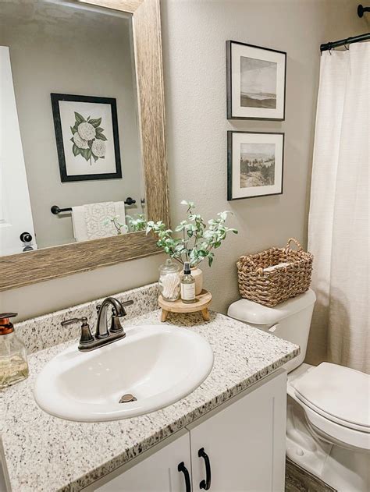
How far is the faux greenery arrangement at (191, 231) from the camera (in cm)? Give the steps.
Edges: (154, 221), (210, 266)
True size ≈ 25.7 cm
Size in pixels = sqrt((210 - 154)^2 + (266 - 221)^2) = 72 px
Focal length ≈ 360 px
Depth = focal length * true size / size in pixels = 360 * 25.7 / 72 = 128.5 cm
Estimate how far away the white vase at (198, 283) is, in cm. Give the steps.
Edges: (193, 267), (199, 294)
True size ≈ 10.0 cm
Size in pixels = sqrt((199 - 193)^2 + (294 - 267)^2) = 28 px
Depth = focal length * true size / size in pixels = 360 * 10.0 / 28 = 128.6 cm
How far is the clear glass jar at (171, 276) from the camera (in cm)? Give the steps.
Edges: (170, 258), (168, 300)
True size ≈ 14.9 cm
Size in pixels = sqrt((170 - 168)^2 + (300 - 258)^2) = 42 px
Depth = focal length * true size / size in pixels = 360 * 14.9 / 42 = 127.7 cm
